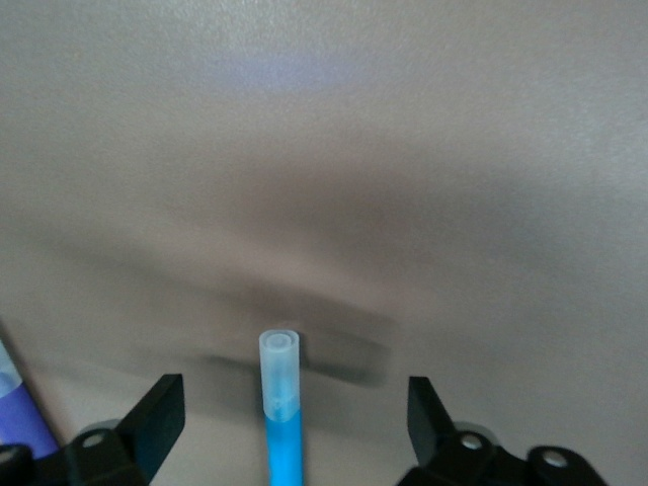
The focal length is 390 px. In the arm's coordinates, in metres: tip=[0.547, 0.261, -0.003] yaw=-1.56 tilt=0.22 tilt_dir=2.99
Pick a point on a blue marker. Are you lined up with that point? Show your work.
Blue marker: at (277, 344)
Spot straight below the gripper: (300, 387)
Offset right in the image ≈ -0.008 m
Offset up in the image ≈ 0.022 m
Image right, in the arm's axes = (cos(yaw), sin(yaw)) = (cos(-1.56), sin(-1.56)) = (0.011, -1.000)
Image up, in the arm's axes = (-sin(yaw), cos(yaw)) = (1.000, 0.011)
Move = offset right · image right + offset up · image up = -0.008 · (0.011, -1.000) + 0.022 · (1.000, 0.011) = (0.022, 0.008) m
Target = tip + move = (0.547, 0.261) + (0.022, 0.008) = (0.569, 0.269) m
Distance to move = √(0.022² + 0.008²) = 0.023 m
Lined up (within 0.02 m)? 0.023 ≥ 0.02, so no
